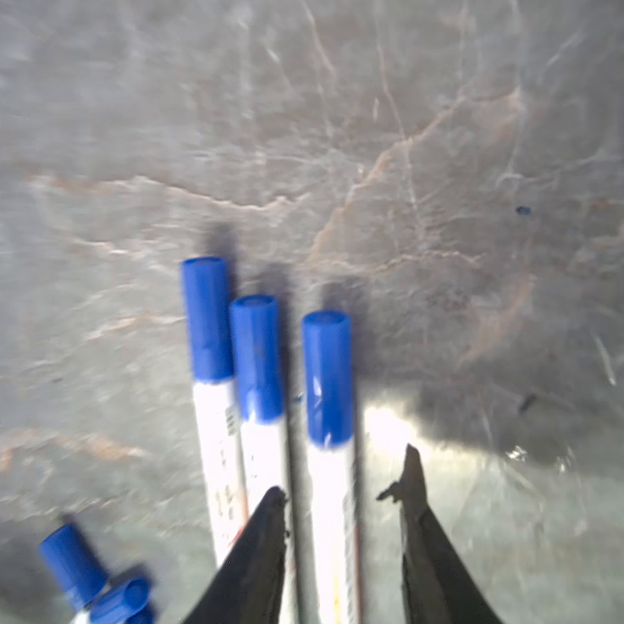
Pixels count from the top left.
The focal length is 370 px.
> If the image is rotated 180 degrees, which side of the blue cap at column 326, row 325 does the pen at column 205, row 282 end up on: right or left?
right
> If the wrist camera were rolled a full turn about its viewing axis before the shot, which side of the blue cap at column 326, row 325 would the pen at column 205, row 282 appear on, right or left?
left
